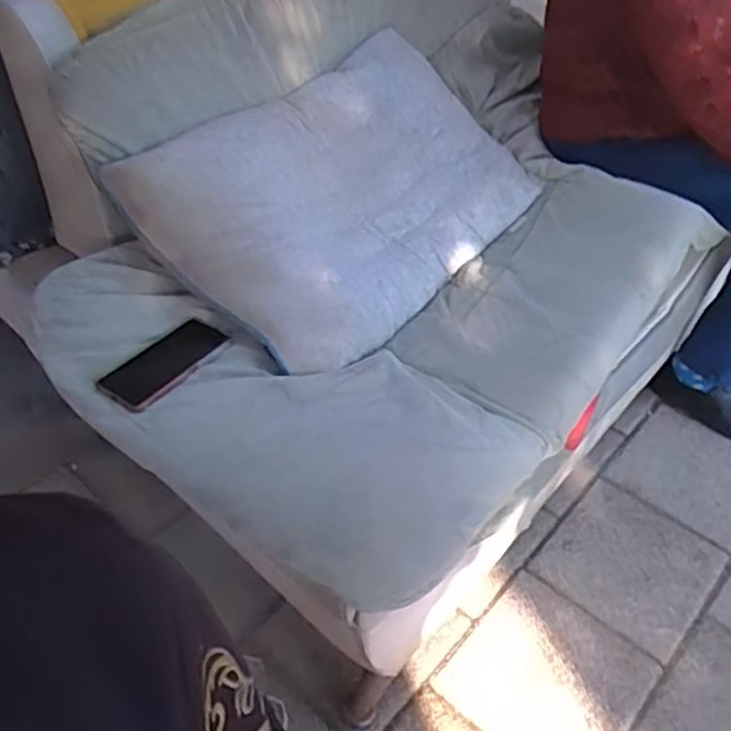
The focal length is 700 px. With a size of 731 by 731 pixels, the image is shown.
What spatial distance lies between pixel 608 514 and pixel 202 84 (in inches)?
37.81

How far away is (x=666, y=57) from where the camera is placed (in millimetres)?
1025

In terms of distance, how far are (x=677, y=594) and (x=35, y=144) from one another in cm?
120.0

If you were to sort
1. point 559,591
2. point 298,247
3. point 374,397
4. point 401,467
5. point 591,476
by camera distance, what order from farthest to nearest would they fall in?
point 591,476
point 559,591
point 298,247
point 374,397
point 401,467

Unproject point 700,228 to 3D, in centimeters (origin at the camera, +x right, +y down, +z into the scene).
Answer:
(54.3, -22.2, 112.8)

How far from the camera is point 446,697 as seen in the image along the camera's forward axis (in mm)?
1003

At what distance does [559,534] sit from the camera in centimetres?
119.5

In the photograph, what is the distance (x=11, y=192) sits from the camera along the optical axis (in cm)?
110.1

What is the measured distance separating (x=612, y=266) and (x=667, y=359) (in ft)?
1.046

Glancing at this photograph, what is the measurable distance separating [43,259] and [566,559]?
3.290 feet

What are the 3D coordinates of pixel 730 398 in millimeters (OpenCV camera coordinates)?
(696, 63, 1332)

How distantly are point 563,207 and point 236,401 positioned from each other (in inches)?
26.79

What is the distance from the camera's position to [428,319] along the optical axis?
1064 millimetres

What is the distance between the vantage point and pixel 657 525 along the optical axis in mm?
1217

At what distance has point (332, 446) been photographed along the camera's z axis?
30.84 inches

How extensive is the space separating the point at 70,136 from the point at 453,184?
0.593 m

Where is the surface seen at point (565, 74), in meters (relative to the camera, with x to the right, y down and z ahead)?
(0.354, -0.516, 1.233)

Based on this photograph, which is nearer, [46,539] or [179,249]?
[46,539]

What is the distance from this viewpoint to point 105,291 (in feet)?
3.048

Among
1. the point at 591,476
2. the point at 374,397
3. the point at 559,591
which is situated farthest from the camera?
the point at 591,476

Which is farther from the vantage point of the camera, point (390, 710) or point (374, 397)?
point (390, 710)

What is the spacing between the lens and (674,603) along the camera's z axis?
3.628ft

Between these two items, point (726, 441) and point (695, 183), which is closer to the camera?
point (695, 183)
